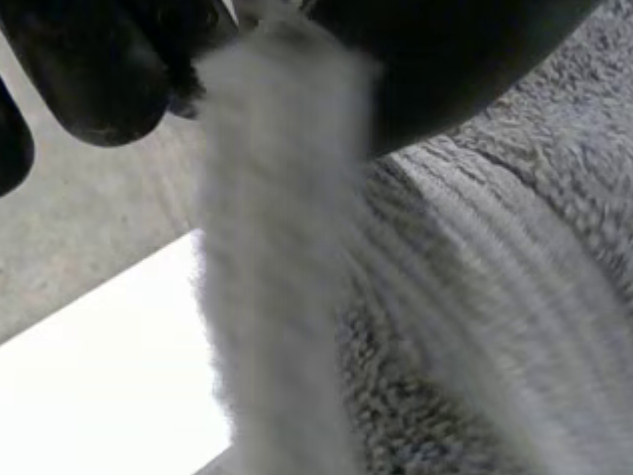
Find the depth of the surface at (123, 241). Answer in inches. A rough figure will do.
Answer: 25 inches
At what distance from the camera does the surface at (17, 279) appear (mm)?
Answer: 583 millimetres
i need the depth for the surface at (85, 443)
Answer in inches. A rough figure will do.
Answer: 17 inches
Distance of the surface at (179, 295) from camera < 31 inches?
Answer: Yes
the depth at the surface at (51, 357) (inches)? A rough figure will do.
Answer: 21 inches
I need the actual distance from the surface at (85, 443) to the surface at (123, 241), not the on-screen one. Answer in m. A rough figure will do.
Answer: 0.24 metres
